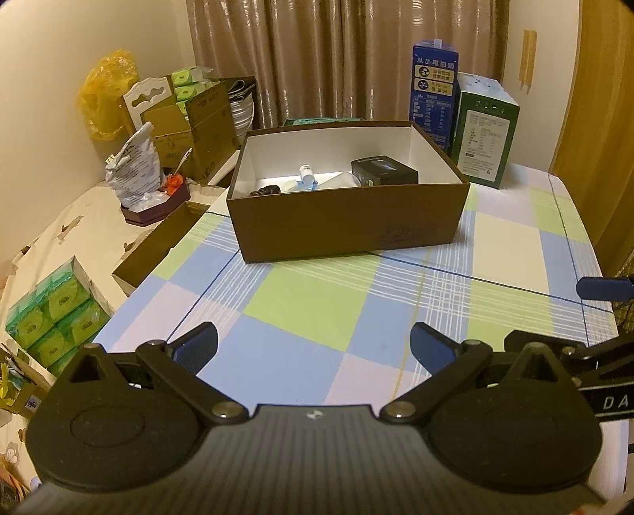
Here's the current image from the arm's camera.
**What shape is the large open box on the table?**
Rectangular

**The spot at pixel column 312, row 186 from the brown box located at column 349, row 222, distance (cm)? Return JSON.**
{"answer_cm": 19.7}

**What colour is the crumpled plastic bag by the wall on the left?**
The plastic bag is yellow.

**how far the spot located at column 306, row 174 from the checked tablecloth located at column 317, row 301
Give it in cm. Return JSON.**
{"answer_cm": 27.7}

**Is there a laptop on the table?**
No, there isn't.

